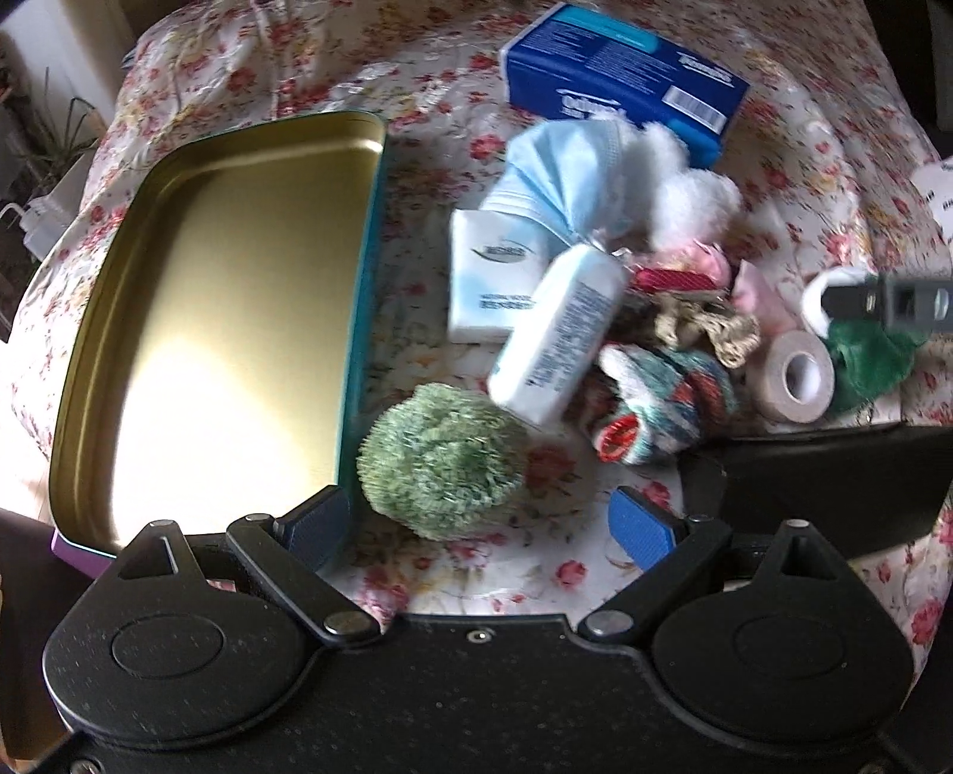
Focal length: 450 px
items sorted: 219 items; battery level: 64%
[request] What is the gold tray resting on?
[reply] a floral cloth
[request] How wide is the object at (444, 462), so I know how far to open the claw?
[reply] 0.064 m
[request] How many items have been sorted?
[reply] 219 items
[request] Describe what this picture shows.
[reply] A black gripper with blue pads is over a floral cloth holding an empty gold tray, a fuzzy green ball, a face mask, tissue packs, a roll of tape and other small items.
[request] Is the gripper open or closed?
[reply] open
